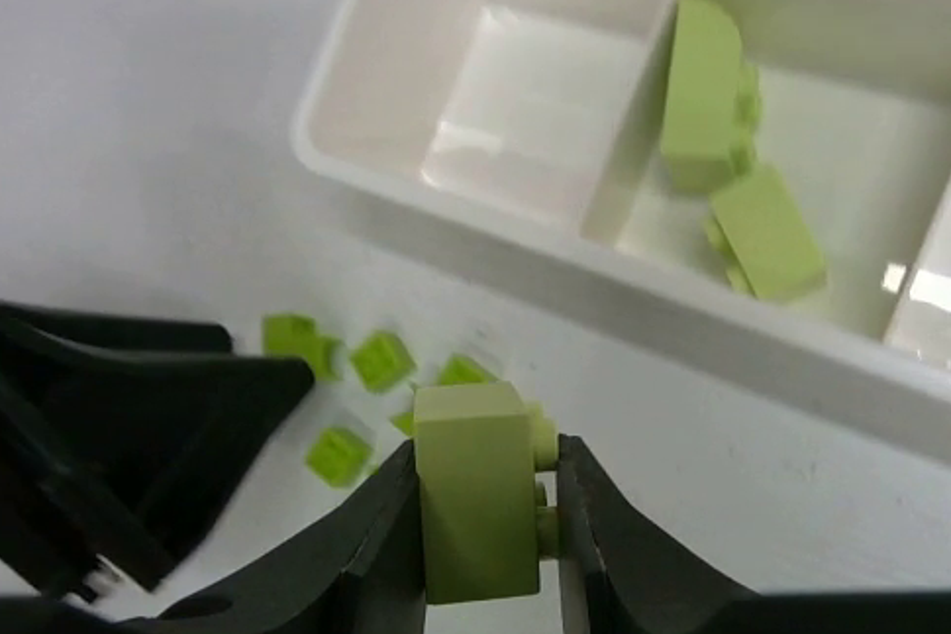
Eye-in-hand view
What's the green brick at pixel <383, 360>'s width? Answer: Something like 0.019 m.
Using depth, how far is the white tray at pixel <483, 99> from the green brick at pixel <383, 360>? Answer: They're about 0.099 m apart.
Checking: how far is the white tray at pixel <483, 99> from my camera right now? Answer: 0.275 m.
